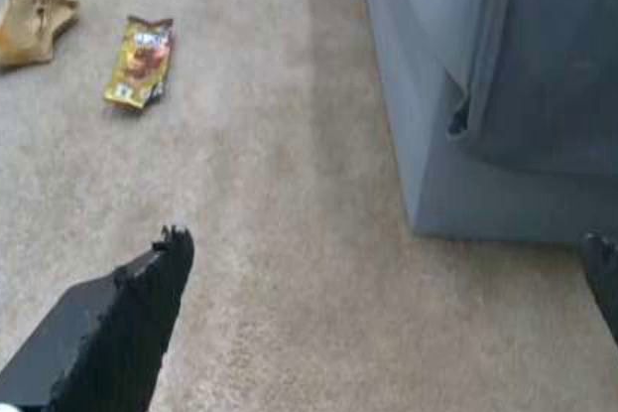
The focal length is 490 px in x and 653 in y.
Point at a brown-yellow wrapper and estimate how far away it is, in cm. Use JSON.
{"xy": [139, 64], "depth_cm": 75.8}
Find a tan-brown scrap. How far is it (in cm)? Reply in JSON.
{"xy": [29, 17], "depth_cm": 74.4}
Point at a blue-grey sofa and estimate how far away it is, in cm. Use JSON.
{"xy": [588, 61], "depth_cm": 42.4}
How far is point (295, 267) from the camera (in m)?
0.559
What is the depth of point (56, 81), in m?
0.720
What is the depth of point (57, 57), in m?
0.759
